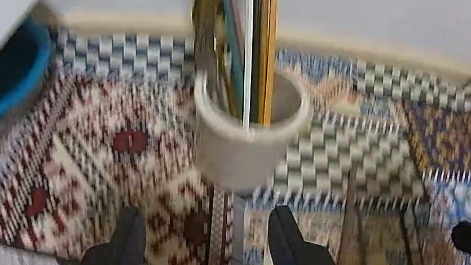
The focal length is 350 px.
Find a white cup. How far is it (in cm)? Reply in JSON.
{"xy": [236, 158], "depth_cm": 26.8}
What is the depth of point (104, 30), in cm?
40.1
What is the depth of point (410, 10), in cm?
37.6
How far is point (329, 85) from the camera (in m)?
0.412
